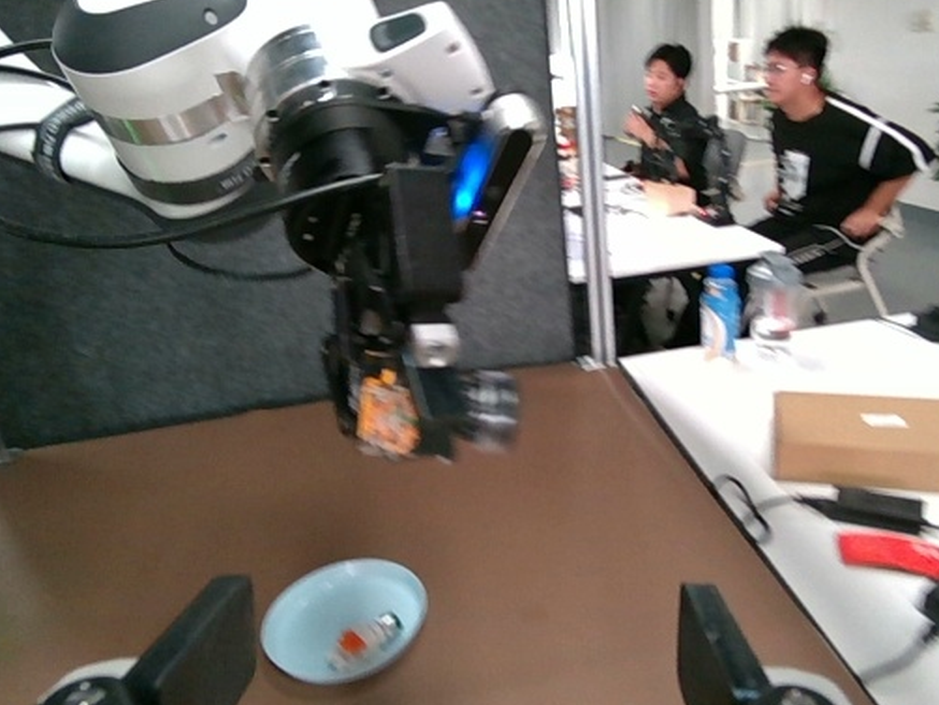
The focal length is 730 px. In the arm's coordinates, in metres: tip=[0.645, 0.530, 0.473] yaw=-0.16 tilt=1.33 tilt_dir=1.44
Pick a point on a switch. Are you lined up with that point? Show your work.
Switch: pixel (393, 416)
Spot straight below the gripper: below the image
Gap right in the image ≈ -0.059 m
Gap up in the image ≈ 0.201 m
Image right, in the arm's axes = (cos(yaw), sin(yaw)) = (cos(-0.16), sin(-0.16)) = (0.987, -0.159)
Image up, in the arm's axes = (-sin(yaw), cos(yaw)) = (0.159, 0.987)
Move = gap right × image right + gap up × image up = -0.059 × (0.987, -0.159) + 0.201 × (0.159, 0.987) = (-0.026, 0.208) m
New position = tip + move = (0.645, 0.530) + (-0.026, 0.208) = (0.619, 0.738) m
Distance to move = √((-0.026)² + 0.208²) = 0.210 m
Lined up (within 0.02 m)? 0.210 ≥ 0.02, so no
